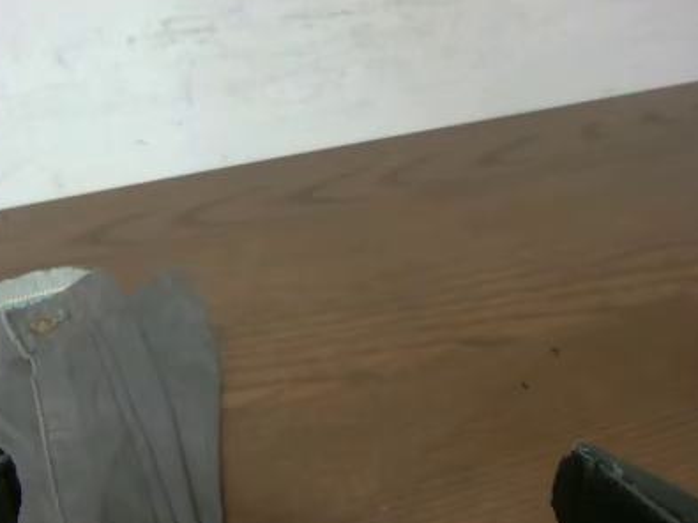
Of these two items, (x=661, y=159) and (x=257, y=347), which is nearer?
(x=257, y=347)

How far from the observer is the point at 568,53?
0.707 meters

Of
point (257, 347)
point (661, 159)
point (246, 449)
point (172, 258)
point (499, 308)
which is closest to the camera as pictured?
point (246, 449)

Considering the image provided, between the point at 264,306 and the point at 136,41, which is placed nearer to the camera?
the point at 264,306

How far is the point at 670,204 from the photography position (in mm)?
520

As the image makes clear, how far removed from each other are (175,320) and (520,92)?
1.733 ft

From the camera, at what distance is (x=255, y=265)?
0.453 meters

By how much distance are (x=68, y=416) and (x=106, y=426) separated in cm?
2.0

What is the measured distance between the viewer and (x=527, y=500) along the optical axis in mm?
278

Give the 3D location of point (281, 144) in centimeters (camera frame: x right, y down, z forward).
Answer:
(-7.5, -12.9, 63.2)

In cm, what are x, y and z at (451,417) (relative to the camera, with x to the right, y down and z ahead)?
(5.5, 8.6, 32.1)

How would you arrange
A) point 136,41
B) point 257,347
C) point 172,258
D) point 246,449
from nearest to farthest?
point 246,449
point 257,347
point 172,258
point 136,41

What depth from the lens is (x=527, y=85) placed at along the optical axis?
2.328ft

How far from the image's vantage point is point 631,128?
26.48 inches

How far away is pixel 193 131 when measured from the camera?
0.589 meters

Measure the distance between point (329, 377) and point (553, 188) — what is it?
318 mm

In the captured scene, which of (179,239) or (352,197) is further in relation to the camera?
(352,197)

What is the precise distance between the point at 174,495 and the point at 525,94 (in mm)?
633

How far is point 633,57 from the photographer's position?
743 millimetres

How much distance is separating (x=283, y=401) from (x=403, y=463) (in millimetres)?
78

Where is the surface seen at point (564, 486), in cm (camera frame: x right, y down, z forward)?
(3.5, 3.7, 9.8)

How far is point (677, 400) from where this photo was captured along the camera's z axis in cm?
33.3

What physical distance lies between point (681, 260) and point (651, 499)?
0.423 meters
